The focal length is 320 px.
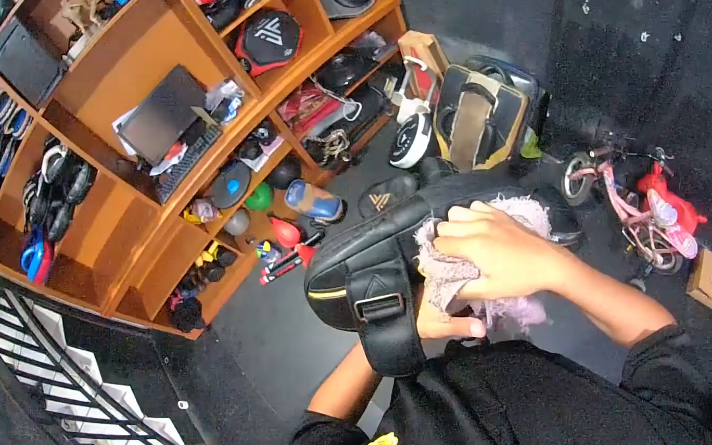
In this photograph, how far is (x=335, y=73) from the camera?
70.11 inches

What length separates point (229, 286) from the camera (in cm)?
191.1

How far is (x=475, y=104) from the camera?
1381 mm

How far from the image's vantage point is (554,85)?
1.235 m

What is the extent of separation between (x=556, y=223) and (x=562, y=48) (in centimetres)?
89.1

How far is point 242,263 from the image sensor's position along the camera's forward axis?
193.6 cm

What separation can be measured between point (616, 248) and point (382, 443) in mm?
1549

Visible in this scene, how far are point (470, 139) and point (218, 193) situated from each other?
1399 mm

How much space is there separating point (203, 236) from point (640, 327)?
6.401 ft

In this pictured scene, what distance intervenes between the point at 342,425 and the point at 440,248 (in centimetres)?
30.8

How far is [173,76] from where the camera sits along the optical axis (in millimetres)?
1290

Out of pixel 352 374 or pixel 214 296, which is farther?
pixel 214 296

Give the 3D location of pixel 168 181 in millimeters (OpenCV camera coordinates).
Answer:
(-906, -186, 1343)

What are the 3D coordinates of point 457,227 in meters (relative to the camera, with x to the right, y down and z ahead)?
(0.114, 0.006, 0.349)

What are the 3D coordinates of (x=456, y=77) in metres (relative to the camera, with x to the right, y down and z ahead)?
(0.487, -0.718, 1.412)

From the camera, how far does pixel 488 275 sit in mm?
312

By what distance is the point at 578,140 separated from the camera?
4.320 feet

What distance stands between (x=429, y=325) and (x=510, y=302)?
0.102m

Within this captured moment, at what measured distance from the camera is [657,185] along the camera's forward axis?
1023 millimetres
